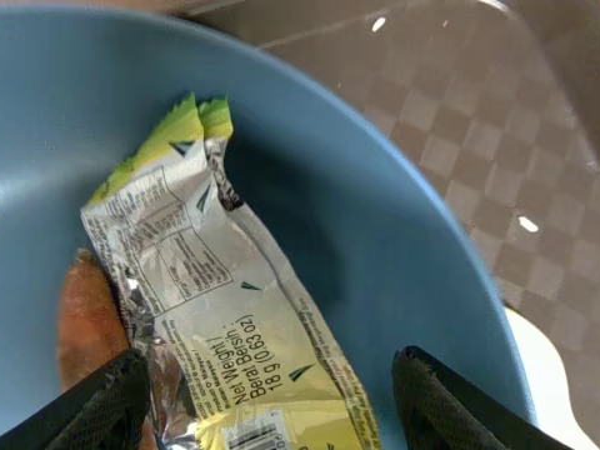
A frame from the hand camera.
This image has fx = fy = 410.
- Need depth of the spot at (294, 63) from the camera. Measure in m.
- about 0.144 m
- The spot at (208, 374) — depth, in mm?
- about 97 mm
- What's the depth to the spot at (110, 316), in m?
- about 0.105 m
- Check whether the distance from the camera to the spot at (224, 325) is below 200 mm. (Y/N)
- Y
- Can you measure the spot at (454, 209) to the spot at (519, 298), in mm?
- about 37 mm
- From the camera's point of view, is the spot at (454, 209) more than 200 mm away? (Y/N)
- N
